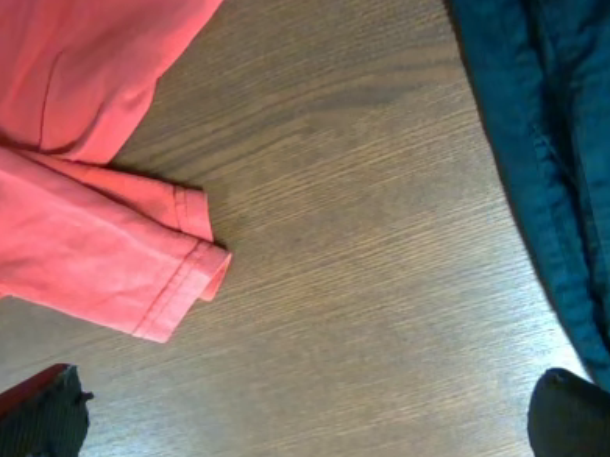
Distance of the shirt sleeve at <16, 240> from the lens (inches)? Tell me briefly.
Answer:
Around 11.4 inches.
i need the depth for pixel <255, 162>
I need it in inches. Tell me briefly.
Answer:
Somewhere near 11.2 inches.
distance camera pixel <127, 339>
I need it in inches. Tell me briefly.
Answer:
12.7 inches.
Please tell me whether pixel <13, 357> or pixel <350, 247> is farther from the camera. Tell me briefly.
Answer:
pixel <13, 357>
